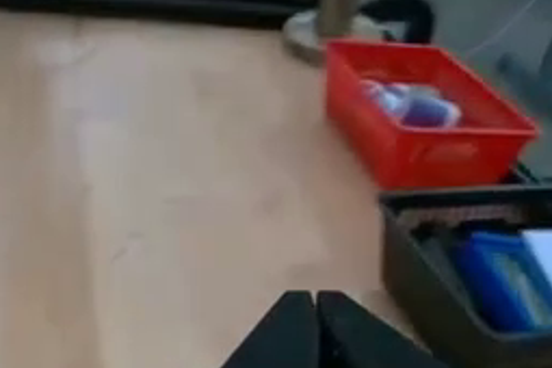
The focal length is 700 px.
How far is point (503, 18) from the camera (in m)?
3.95
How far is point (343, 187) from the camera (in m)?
0.48
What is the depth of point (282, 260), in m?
0.41
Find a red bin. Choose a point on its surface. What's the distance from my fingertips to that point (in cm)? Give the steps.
Where the fingertips would meet: pixel (311, 317), depth: about 10.9 cm
Red bin: pixel (421, 159), depth: about 47.1 cm
Ahead = object depth - fingertip depth = 47.1 - 10.9 = 36.2 cm
Right of the fingertips: about 10.9 cm
Down from the fingertips: about -4.5 cm
Total distance = sqrt(ahead^2 + right^2 + down^2) = sqrt(36.2^2 + 10.9^2 + (-4.5)^2) = 38.1 cm
